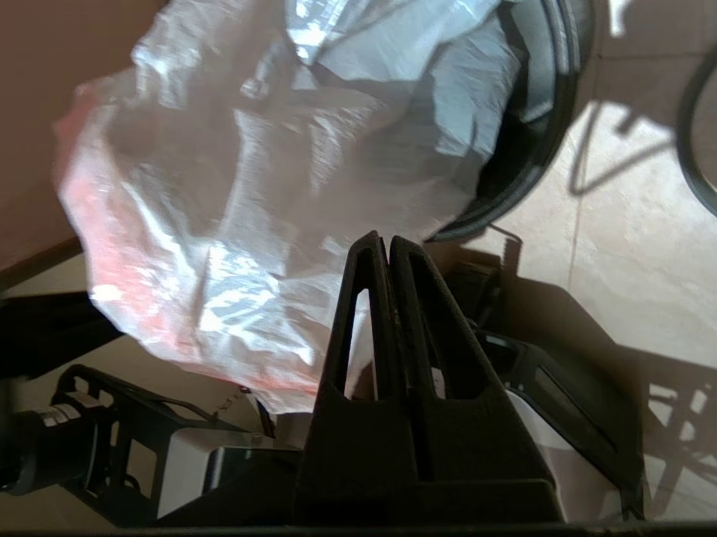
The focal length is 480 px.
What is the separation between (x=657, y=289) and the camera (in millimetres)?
586

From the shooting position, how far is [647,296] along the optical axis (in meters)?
0.60

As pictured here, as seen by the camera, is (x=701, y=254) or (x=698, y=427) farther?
(x=698, y=427)

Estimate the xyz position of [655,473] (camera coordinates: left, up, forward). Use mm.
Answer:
(-440, -304, 714)

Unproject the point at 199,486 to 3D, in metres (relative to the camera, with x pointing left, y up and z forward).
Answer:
(0.156, -0.214, 0.466)

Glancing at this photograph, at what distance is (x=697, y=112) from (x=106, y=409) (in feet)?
2.33

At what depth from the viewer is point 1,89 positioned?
0.58 meters

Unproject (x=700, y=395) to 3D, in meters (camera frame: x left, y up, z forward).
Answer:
(-0.441, -0.164, 0.622)

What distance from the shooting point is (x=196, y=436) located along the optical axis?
48.3cm

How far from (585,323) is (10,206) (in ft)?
2.56

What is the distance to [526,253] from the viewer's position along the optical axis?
65.5cm

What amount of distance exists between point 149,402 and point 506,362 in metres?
0.39

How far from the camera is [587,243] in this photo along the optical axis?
1.985ft

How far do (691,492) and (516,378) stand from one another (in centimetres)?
45.3

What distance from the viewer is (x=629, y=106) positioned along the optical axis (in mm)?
511

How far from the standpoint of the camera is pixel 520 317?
70.8 cm

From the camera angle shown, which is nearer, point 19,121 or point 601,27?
point 601,27

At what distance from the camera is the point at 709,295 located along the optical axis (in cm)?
55.8

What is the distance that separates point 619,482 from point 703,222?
0.958 feet

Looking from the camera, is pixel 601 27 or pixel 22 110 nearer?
pixel 601 27

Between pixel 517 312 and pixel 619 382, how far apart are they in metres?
0.17
